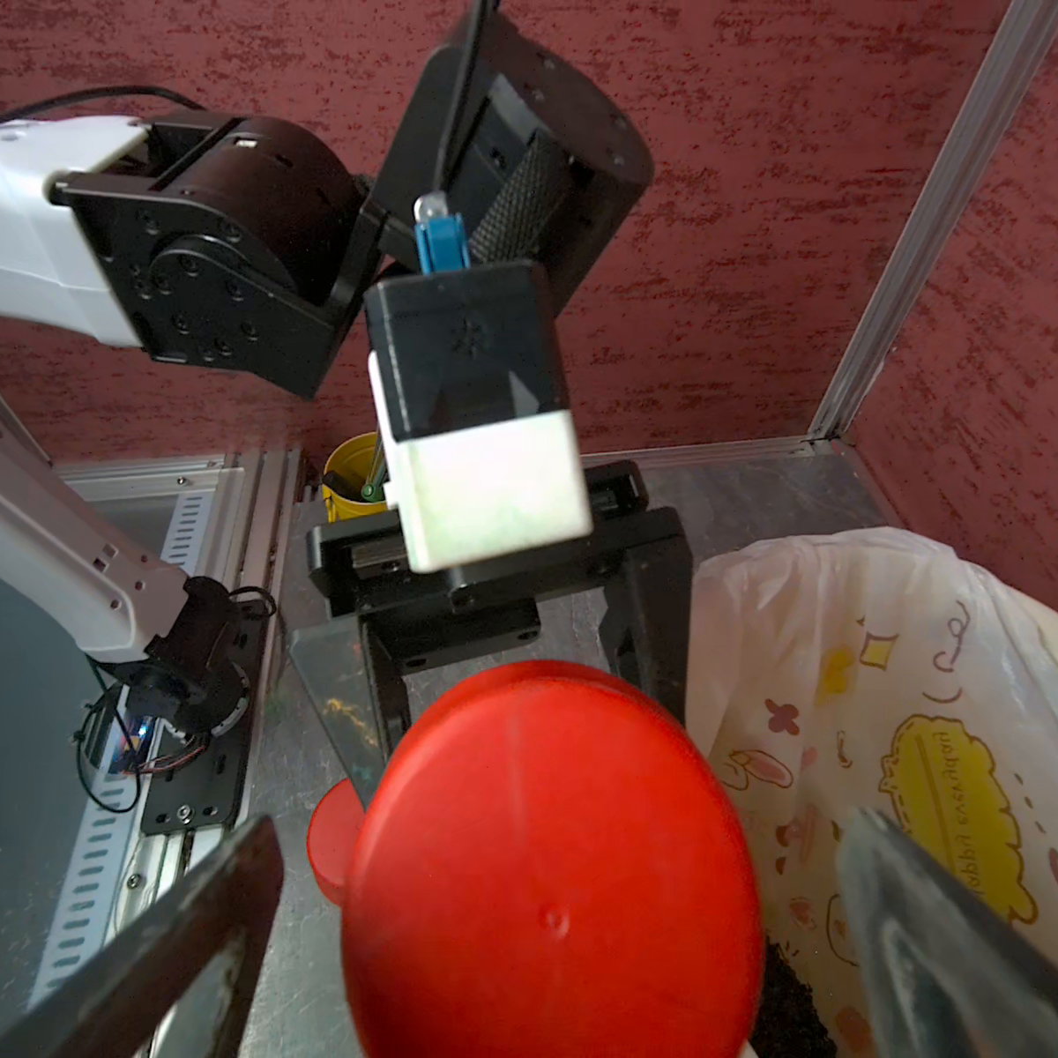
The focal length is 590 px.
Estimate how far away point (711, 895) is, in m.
0.086
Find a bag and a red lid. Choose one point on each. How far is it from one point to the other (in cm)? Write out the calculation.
Bag: at (878, 689), depth: about 33.0 cm
Red lid: at (549, 912), depth: about 8.4 cm
Difference across the image: about 18.5 cm
Depth difference = 33.0 - 8.4 = 24.6 cm
Distance = sqrt(difference across the image^2 + depth difference^2) = sqrt(18.5^2 + 24.6^2) = 30.8 cm
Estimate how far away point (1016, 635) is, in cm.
29.4
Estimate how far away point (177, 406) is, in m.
0.677
